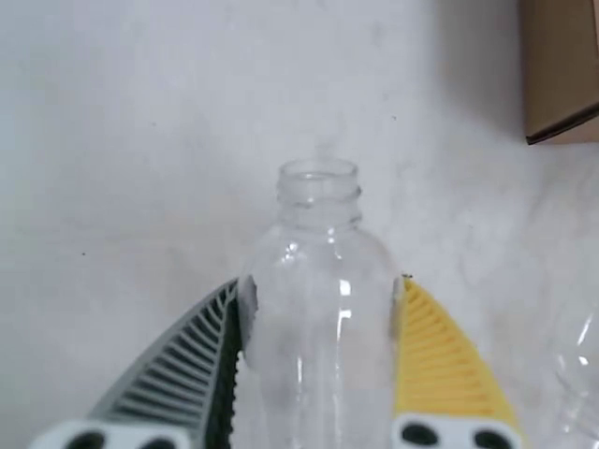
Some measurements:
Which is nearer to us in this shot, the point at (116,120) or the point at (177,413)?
the point at (177,413)
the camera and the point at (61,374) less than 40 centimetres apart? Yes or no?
yes
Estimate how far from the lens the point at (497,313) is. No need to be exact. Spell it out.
seventeen centimetres
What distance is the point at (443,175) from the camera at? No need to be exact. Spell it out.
eighteen centimetres
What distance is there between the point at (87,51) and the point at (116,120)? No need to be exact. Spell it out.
four centimetres
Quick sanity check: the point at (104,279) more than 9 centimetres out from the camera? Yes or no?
yes
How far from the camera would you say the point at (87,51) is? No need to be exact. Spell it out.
twenty centimetres
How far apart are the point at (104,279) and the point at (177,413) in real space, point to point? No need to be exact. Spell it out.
thirteen centimetres
